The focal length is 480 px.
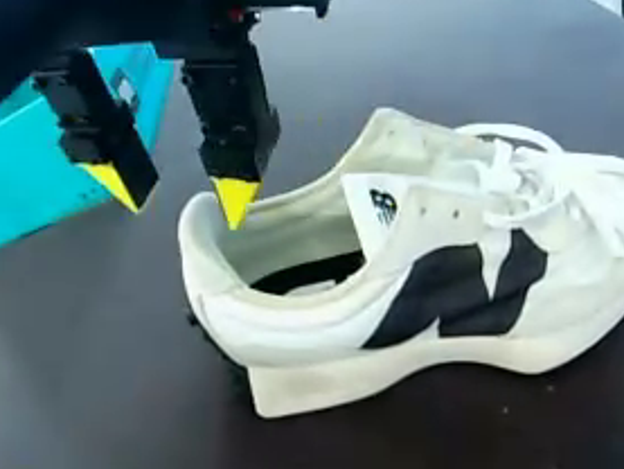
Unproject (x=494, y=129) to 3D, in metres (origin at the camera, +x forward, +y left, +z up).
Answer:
(0.378, -0.157, 0.091)

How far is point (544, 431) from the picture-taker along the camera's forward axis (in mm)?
211

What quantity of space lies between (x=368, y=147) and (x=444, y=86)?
0.884ft

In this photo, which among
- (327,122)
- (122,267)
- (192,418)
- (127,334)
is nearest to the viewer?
(192,418)

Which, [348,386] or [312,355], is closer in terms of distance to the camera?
[312,355]

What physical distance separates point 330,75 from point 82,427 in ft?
1.452

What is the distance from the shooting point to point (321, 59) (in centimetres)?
57.0

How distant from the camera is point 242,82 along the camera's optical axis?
0.146 m

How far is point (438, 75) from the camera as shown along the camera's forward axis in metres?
0.474

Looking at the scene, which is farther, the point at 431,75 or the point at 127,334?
the point at 431,75

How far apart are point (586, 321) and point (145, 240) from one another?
355mm

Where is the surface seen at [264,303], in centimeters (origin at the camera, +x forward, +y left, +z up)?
(20.7, 2.1, -3.0)

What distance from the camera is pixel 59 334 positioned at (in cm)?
35.5

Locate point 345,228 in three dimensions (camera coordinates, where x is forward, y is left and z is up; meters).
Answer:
(0.261, -0.019, 0.003)

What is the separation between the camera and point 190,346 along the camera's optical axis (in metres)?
0.311

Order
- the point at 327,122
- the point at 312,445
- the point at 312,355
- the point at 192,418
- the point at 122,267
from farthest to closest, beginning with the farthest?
the point at 327,122, the point at 122,267, the point at 192,418, the point at 312,445, the point at 312,355

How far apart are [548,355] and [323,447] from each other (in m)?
0.131

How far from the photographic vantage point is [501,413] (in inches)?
8.86

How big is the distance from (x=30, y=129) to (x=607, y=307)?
489 mm

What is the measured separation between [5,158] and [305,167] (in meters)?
0.307

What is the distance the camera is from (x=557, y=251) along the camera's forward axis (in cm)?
20.8

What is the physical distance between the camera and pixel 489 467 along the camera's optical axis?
0.678 ft
